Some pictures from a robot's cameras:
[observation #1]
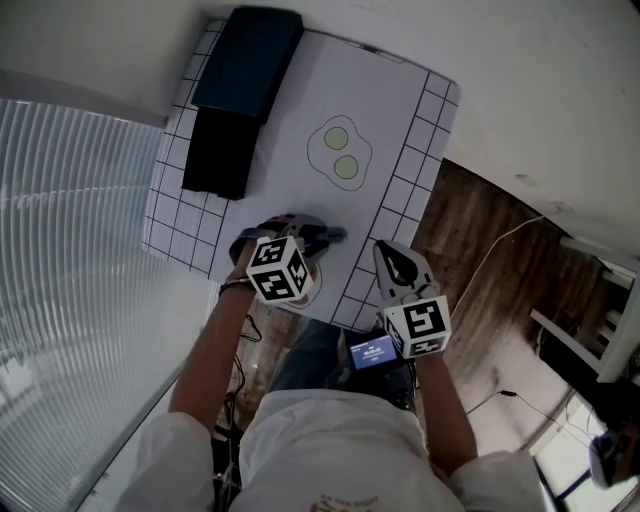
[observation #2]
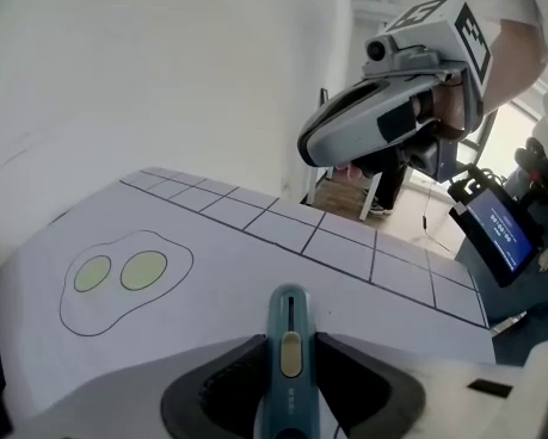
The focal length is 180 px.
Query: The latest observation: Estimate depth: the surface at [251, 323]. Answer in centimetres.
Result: 10.8
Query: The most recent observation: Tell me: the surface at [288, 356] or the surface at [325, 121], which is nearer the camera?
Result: surface at [288, 356]
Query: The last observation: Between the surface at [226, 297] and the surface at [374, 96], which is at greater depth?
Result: surface at [226, 297]
